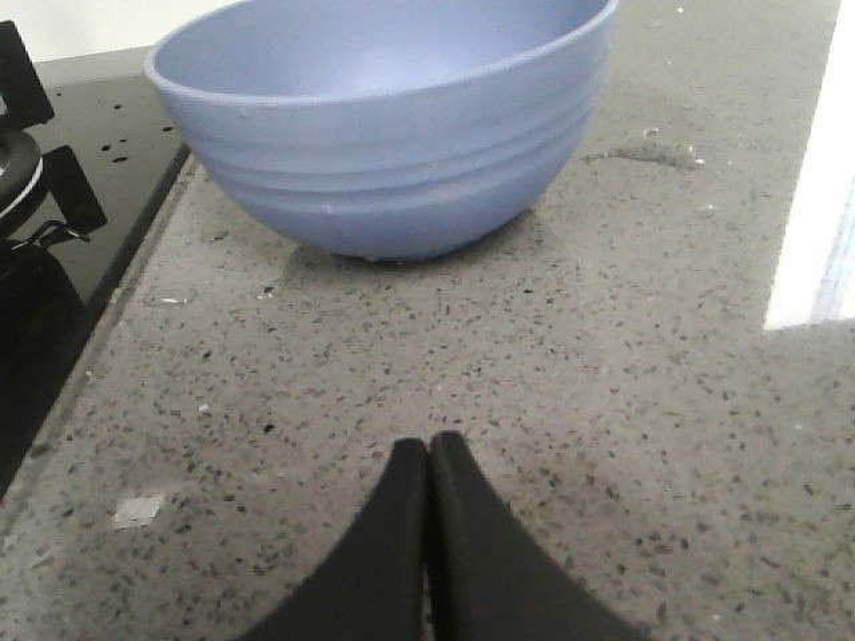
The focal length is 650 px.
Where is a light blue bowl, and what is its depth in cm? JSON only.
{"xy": [389, 120], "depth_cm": 15.7}
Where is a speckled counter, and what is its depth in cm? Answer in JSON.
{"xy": [641, 402], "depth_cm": 16.9}
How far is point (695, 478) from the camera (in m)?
0.15
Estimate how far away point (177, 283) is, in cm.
23.8
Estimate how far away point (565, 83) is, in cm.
17.2
